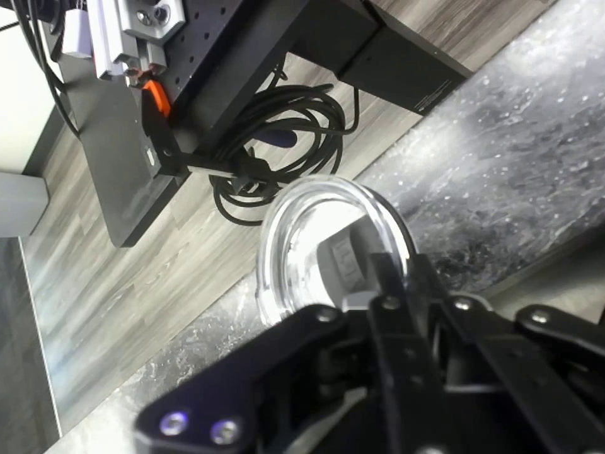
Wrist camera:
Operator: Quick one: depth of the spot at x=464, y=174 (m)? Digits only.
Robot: 0.212
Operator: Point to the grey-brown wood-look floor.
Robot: x=200, y=264
